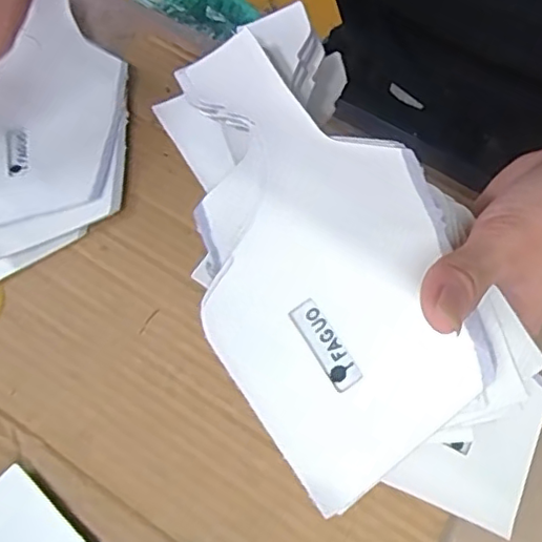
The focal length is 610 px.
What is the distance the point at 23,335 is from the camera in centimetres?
34.9

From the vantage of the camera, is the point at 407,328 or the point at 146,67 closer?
the point at 407,328

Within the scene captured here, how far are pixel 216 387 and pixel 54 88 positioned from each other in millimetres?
215

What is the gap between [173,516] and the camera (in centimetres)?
30.8

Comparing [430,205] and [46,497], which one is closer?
[430,205]

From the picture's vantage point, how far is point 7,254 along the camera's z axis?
355mm

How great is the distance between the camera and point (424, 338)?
0.21 meters

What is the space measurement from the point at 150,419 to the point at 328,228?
14.7 cm

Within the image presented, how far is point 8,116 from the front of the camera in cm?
39.0

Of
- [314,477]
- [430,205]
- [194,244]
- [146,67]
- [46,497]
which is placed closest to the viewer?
[314,477]

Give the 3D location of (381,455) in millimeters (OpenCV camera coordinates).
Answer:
(37, 59, 204)

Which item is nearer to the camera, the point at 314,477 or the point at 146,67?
the point at 314,477

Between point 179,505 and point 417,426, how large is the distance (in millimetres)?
148

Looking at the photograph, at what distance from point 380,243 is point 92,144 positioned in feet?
0.70

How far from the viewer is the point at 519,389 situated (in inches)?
8.49

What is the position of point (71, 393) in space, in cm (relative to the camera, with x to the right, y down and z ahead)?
(-9.5, 5.8, 33.4)

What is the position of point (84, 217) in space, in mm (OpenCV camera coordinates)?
(-100, -31, 359)

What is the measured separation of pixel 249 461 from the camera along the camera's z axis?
0.31 metres

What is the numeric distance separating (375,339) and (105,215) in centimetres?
19.9

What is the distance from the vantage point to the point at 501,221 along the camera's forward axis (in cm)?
20.9

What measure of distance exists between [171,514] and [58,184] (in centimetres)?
18.4

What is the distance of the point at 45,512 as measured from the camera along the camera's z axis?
0.31 m

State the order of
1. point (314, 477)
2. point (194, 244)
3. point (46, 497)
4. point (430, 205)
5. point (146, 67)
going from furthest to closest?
1. point (146, 67)
2. point (194, 244)
3. point (46, 497)
4. point (430, 205)
5. point (314, 477)
